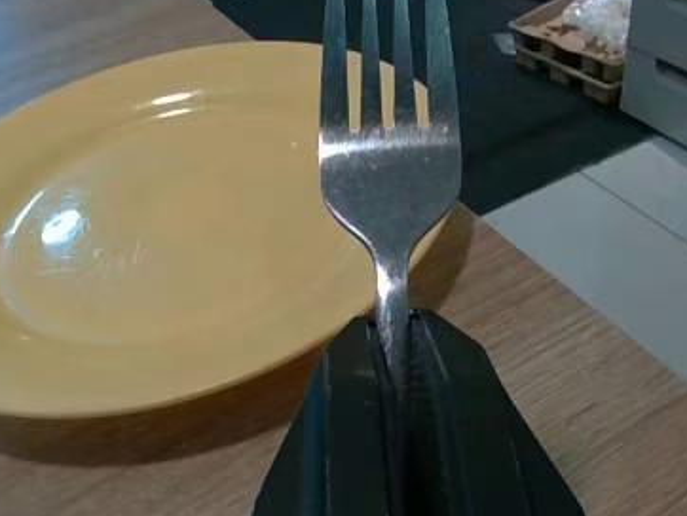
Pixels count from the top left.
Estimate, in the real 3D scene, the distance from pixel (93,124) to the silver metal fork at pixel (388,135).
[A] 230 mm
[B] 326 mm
[A] 230 mm
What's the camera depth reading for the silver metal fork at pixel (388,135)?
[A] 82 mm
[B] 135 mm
[B] 135 mm
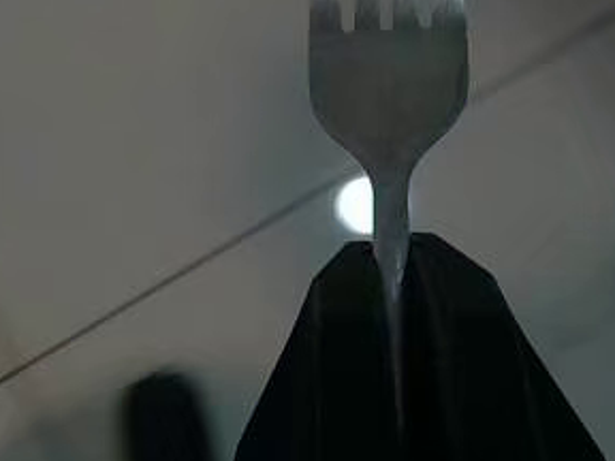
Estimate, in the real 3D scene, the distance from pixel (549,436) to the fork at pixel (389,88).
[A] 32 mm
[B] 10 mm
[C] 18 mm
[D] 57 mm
[D] 57 mm
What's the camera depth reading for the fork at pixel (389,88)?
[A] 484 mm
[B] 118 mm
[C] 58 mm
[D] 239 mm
[B] 118 mm
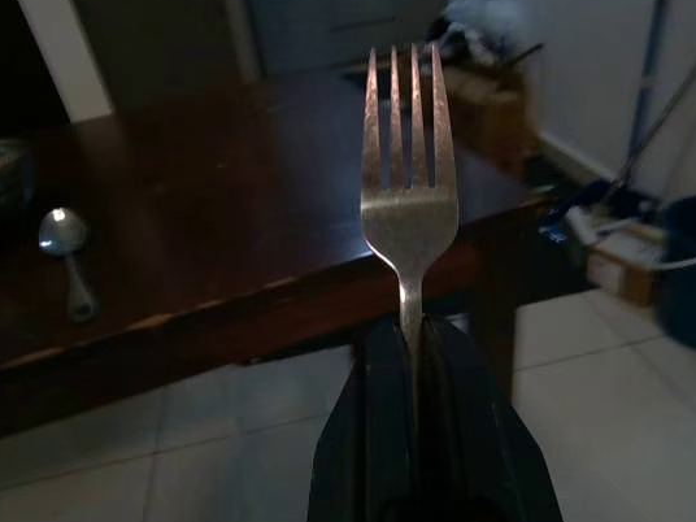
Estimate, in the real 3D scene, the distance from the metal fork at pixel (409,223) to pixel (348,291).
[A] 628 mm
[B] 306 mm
[B] 306 mm
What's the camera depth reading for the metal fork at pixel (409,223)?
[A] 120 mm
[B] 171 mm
[A] 120 mm
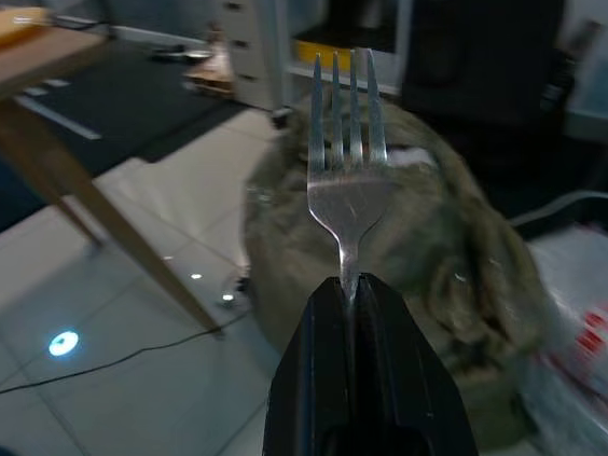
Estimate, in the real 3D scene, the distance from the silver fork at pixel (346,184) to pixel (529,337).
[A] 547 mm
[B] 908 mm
[A] 547 mm
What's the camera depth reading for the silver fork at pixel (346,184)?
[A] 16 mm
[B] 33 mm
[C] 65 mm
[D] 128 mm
[D] 128 mm
